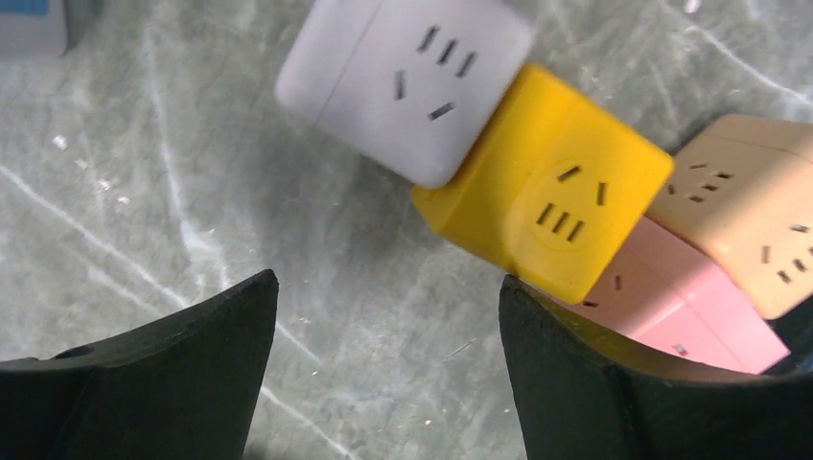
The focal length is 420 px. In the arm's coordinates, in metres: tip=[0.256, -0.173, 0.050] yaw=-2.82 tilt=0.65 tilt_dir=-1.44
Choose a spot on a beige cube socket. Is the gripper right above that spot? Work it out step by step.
Beige cube socket: at (732, 203)
Spot straight below the gripper: (379, 248)
Offset right in the picture: about 0.123 m
Offset up in the picture: about 0.028 m
Picture right, in the arm's axes = (cos(yaw), sin(yaw)) = (cos(-2.82), sin(-2.82)) = (-0.949, -0.316)
Picture up, in the arm's axes = (-sin(yaw), cos(yaw)) = (0.316, -0.949)
Move = offset right * picture right + offset up * picture up = 0.123 * (-0.949, -0.316) + 0.028 * (0.316, -0.949) = (-0.108, -0.065) m
Goal = tip + move = (0.256, -0.173) + (-0.108, -0.065) = (0.148, -0.238) m
Length of the move = sqrt((-0.108)^2 + (-0.065)^2) = 0.126 m
Lined up (within 0.02 m)? 0.126 >= 0.02, so no
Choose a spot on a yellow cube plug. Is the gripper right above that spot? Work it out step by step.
Yellow cube plug: at (543, 201)
Spot straight below the gripper: (379, 248)
Offset right in the picture: about 0.046 m
Offset up in the picture: about 0.032 m
Picture right, in the arm's axes = (cos(yaw), sin(yaw)) = (cos(-2.82), sin(-2.82)) = (-0.949, -0.316)
Picture up, in the arm's axes = (-sin(yaw), cos(yaw)) = (0.316, -0.949)
Move = offset right * picture right + offset up * picture up = 0.046 * (-0.949, -0.316) + 0.032 * (0.316, -0.949) = (-0.034, -0.045) m
Goal = tip + move = (0.256, -0.173) + (-0.034, -0.045) = (0.222, -0.218) m
Length of the move = sqrt((-0.034)^2 + (-0.045)^2) = 0.056 m
Lined up (within 0.02 m)? 0.056 >= 0.02, so no
